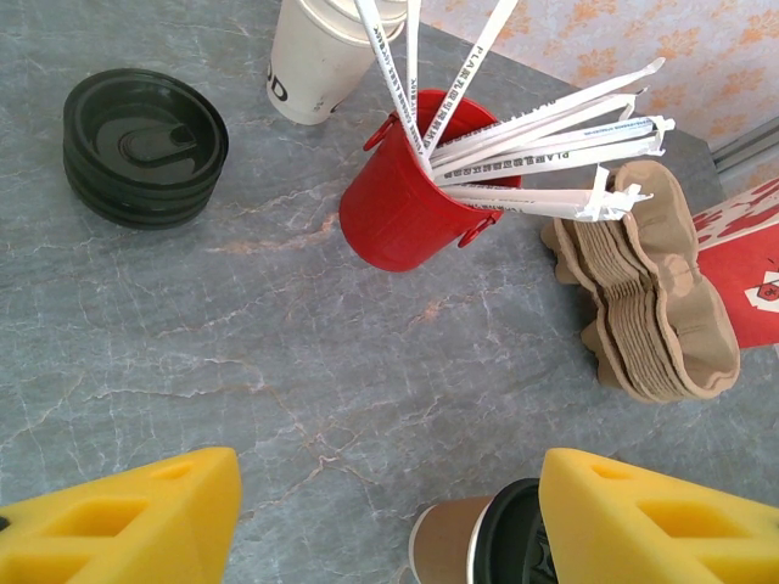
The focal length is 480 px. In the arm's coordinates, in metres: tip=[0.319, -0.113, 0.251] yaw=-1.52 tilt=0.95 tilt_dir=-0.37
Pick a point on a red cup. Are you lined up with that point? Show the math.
Red cup: at (398, 218)
Spot straight below the gripper: (202, 481)
Gap right in the image: about 0.100 m
Gap up in the image: about 0.173 m
Image right, in the arm's axes = (cos(yaw), sin(yaw)) = (cos(-1.52), sin(-1.52)) = (0.051, -0.999)
Image up, in the arm's axes = (-sin(yaw), cos(yaw)) = (0.999, 0.051)
Move = gap right * image right + gap up * image up = 0.100 * (0.051, -0.999) + 0.173 * (0.999, 0.051) = (0.178, -0.091) m
Goal = tip + move = (0.319, -0.113) + (0.178, -0.091) = (0.497, -0.204) m
Distance to move = sqrt(0.178^2 + (-0.091)^2) = 0.200 m
Lined up (within 0.02 m)? 0.200 >= 0.02, so no
